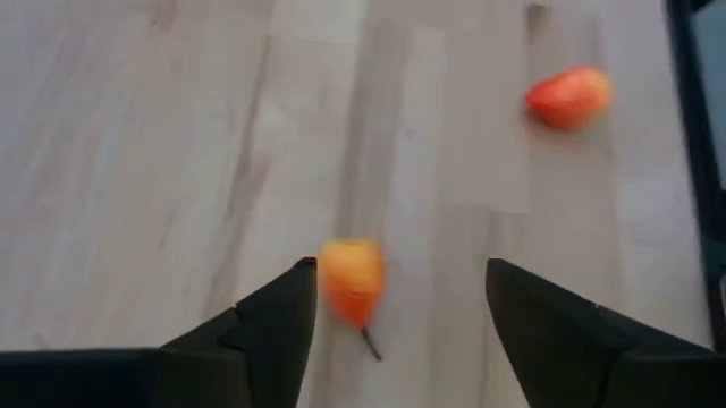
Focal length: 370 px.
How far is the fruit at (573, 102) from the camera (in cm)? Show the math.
Physical size ≈ 2.9 cm
Opposite edges: (558, 73), (585, 126)
Apparent size = √((585 - 558)² + (126 - 73)²) = 59 px
Distance = focal length × physical size / apparent size = 370 × 2.9 / 59 = 18.2 cm
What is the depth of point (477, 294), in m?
0.162
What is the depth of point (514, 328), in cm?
8.9
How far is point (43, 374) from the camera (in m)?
0.036
